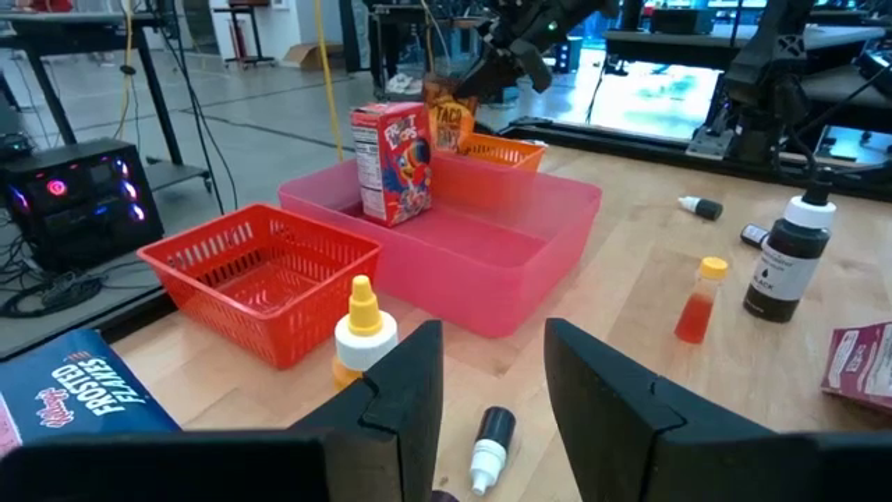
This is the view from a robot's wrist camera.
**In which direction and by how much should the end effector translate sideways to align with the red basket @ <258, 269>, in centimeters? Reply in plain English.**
Compared with the fingertips, the red basket @ <258, 269> sits off to the side by 18.5 cm left.

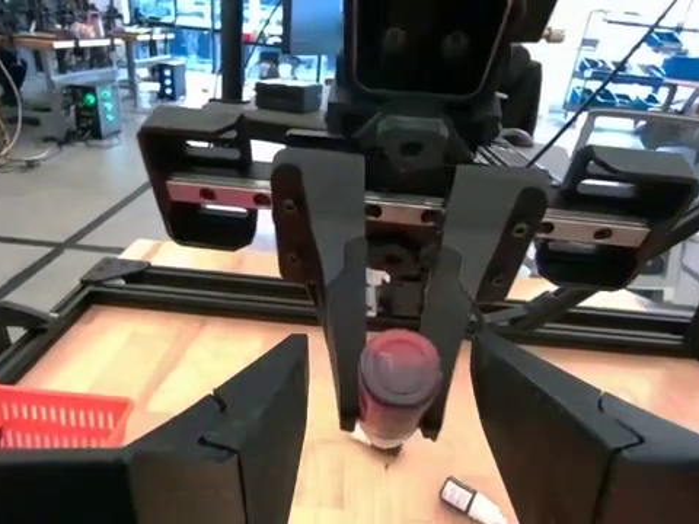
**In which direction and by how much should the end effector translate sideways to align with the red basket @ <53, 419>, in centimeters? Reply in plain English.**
Compared with the fingertips, the red basket @ <53, 419> sits off to the side by 22.2 cm left.

